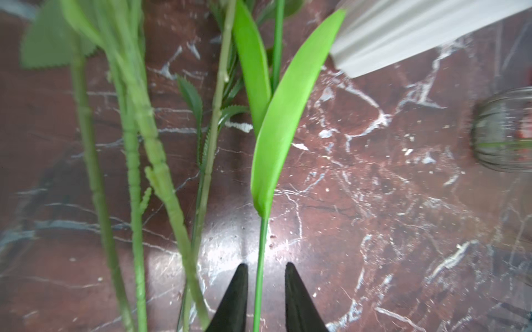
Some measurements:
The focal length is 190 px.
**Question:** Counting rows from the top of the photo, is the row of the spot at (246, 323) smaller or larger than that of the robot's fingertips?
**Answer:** larger

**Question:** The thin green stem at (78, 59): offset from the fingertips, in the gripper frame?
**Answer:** 10.1 centimeters to the left / 9.1 centimeters up / 5.1 centimeters forward

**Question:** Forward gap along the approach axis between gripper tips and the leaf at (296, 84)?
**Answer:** 4.3 centimeters

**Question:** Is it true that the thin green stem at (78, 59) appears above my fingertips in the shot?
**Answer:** yes

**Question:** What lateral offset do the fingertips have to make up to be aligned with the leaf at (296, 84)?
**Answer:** 1.6 centimeters to the right

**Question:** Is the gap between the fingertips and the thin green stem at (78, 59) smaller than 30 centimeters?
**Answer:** yes

